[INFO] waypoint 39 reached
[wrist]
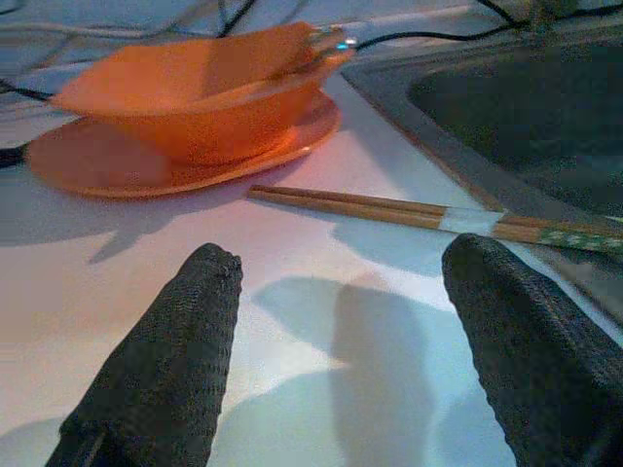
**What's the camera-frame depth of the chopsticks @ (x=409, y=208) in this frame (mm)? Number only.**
189

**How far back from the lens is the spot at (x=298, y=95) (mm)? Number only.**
209

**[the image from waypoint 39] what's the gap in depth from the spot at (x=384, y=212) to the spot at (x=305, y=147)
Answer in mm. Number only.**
60

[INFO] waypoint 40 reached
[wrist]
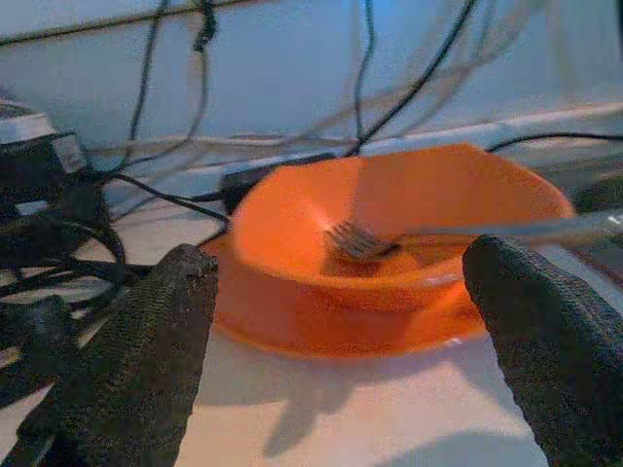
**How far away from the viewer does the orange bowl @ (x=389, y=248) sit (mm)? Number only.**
271

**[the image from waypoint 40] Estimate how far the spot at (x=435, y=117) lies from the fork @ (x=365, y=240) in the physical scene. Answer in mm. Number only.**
223

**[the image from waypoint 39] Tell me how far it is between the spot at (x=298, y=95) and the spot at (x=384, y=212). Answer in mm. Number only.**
79

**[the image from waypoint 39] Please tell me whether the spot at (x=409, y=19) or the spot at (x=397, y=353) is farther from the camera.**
spot at (x=409, y=19)

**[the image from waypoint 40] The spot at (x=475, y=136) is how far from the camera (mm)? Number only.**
443

